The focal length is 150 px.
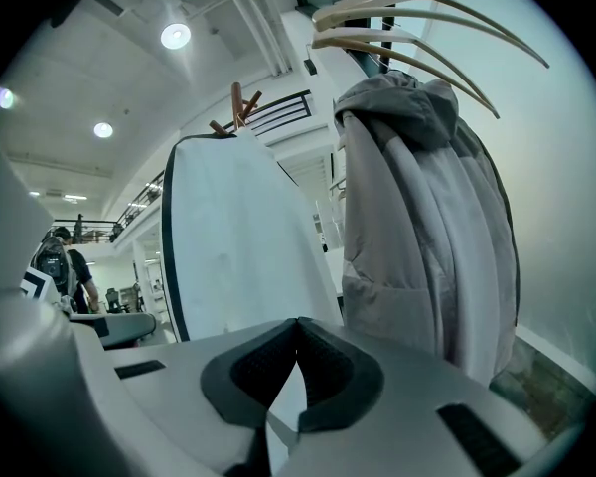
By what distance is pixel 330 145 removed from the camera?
1.878 meters

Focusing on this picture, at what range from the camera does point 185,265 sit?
0.126m

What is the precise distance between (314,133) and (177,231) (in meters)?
2.333

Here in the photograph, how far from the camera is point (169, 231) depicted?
122 millimetres

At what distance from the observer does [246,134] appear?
11.81 inches

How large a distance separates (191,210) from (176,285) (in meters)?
0.083

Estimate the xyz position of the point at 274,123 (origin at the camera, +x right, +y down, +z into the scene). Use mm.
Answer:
(-408, -2004, 2254)

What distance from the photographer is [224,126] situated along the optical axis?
2.489 m

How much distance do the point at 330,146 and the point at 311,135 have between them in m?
0.313

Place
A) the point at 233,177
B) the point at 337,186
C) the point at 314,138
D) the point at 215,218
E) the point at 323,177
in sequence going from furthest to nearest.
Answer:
the point at 323,177
the point at 314,138
the point at 337,186
the point at 233,177
the point at 215,218

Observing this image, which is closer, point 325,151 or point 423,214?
point 423,214

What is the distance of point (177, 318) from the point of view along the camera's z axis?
0.106m

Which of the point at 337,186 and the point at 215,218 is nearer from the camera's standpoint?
the point at 215,218

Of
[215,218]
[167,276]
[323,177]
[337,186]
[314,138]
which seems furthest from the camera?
[323,177]

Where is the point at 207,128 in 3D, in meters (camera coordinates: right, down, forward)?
(-2.078, -2.531, 2.714)

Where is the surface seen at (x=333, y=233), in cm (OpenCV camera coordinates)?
(45.7, -7.1, 191.5)

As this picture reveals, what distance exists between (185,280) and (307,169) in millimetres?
3251

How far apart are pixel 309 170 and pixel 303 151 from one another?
114.9 centimetres

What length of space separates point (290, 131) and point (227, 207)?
226.8cm

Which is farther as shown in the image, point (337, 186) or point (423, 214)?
point (337, 186)

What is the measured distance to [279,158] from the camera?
201.3cm

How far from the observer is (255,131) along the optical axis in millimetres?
2334

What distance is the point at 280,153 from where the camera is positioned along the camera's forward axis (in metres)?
2.008
